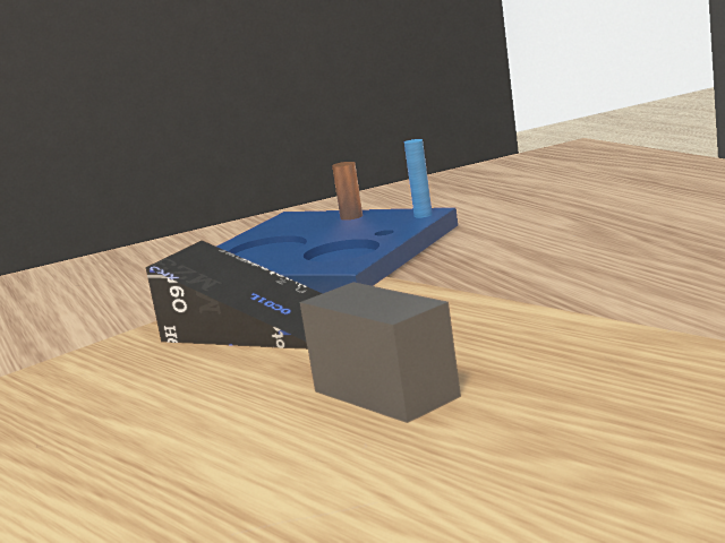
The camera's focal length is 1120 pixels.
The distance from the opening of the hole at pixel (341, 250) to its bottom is 6 mm.
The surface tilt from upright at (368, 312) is 89°.
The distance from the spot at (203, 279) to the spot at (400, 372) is 165 mm.
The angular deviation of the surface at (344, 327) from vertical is 0°.
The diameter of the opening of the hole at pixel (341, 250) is 44 mm.
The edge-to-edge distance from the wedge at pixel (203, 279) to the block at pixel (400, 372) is 37 mm.
